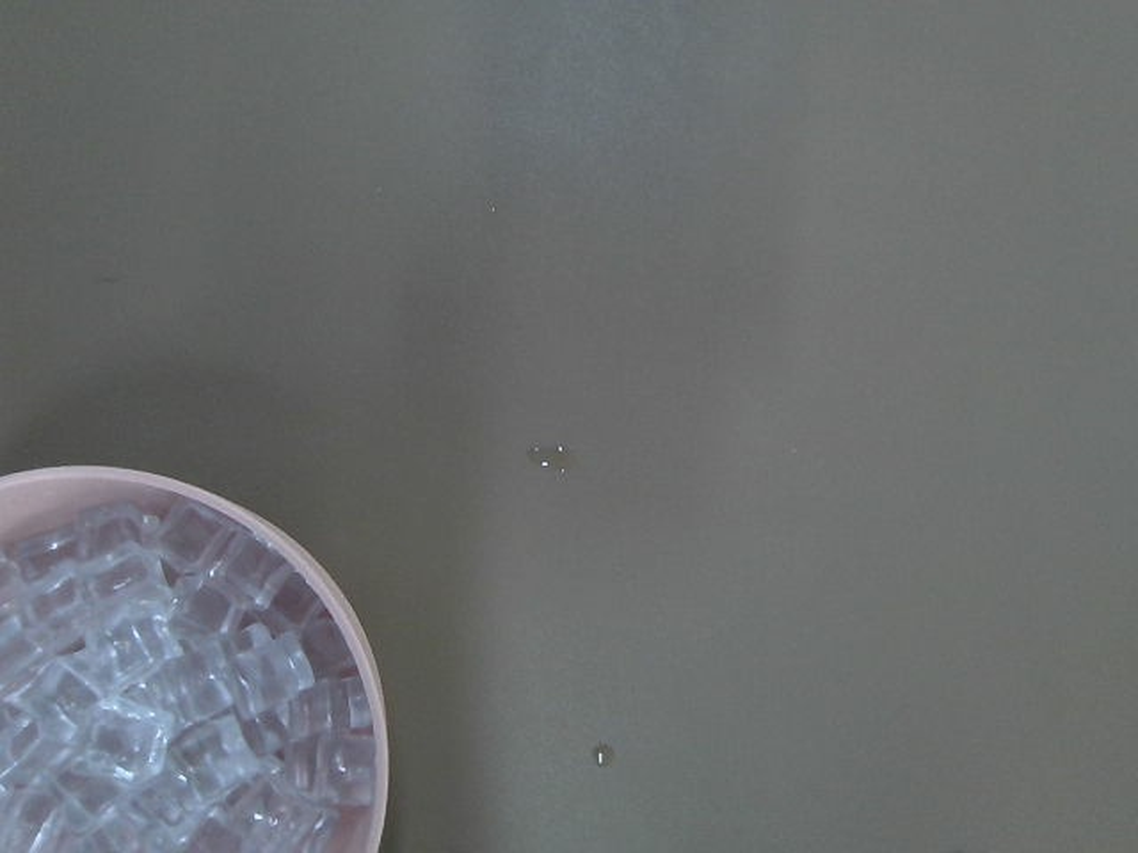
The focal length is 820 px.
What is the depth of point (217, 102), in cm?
37.4
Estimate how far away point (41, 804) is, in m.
0.297
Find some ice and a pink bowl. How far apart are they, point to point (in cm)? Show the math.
Ice: pixel (274, 670), depth ≈ 31.0 cm
Pink bowl: pixel (41, 498), depth ≈ 29.5 cm
Difference across the image ≈ 10.3 cm
Depth difference = 31.0 - 29.5 = 1.5 cm
Distance = sqrt(difference across the image^2 + depth difference^2) = sqrt(10.3^2 + 1.5^2) = 10.4 cm
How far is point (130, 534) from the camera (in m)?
0.309
